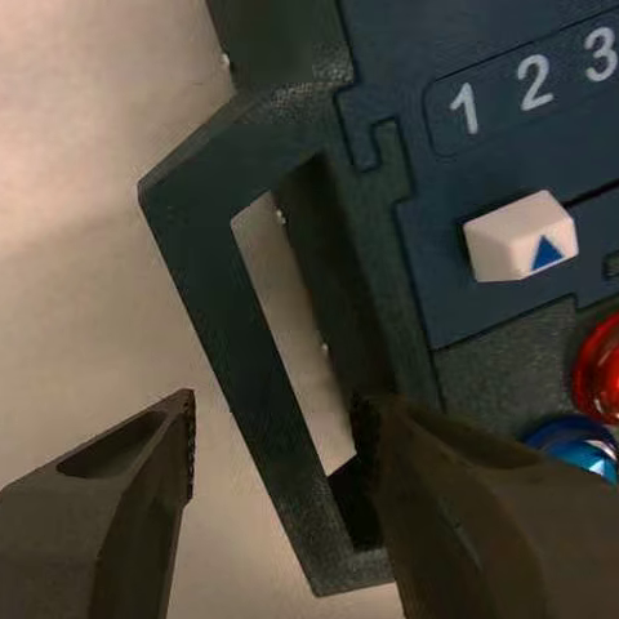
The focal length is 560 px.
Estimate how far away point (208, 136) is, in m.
0.111
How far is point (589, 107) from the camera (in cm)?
11.5
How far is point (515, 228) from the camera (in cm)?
11.0
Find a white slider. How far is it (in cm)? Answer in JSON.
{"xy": [520, 236], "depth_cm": 10.8}
